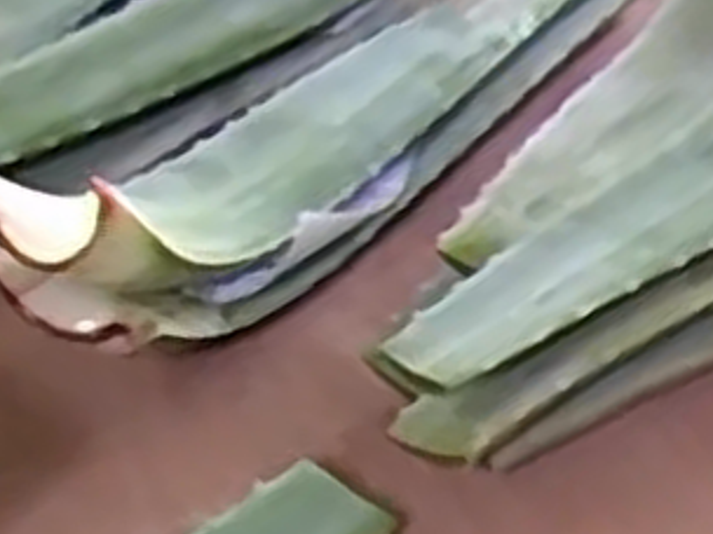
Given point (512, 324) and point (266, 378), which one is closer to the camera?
point (512, 324)

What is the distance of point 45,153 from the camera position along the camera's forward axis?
834 millimetres

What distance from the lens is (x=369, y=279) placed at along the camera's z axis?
76.8 centimetres

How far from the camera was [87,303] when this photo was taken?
0.716 m

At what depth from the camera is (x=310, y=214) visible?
741mm

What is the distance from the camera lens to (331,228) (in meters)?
0.751

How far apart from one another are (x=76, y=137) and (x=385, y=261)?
0.172 m

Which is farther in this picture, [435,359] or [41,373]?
[41,373]

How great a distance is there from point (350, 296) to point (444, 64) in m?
0.140

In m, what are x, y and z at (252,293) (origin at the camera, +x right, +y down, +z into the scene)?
(-0.044, 0.011, 0.739)

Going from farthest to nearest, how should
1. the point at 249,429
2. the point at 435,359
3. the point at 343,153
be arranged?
the point at 343,153
the point at 249,429
the point at 435,359

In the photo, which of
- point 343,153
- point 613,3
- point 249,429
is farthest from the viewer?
point 613,3

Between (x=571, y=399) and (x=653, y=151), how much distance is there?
0.487 feet

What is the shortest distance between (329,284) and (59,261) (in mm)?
119

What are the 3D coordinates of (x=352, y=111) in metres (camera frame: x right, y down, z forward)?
(-0.002, -0.074, 0.822)

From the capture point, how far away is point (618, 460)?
0.685 metres

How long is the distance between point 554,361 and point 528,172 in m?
0.134

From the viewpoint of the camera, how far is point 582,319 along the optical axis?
0.655 meters

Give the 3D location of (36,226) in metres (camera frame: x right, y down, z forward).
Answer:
(-0.128, -0.017, 0.716)

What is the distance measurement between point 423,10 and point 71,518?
0.346 meters

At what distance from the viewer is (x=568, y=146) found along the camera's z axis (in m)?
0.763

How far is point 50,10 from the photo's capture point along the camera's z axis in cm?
93.7

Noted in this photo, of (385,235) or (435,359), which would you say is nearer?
(435,359)
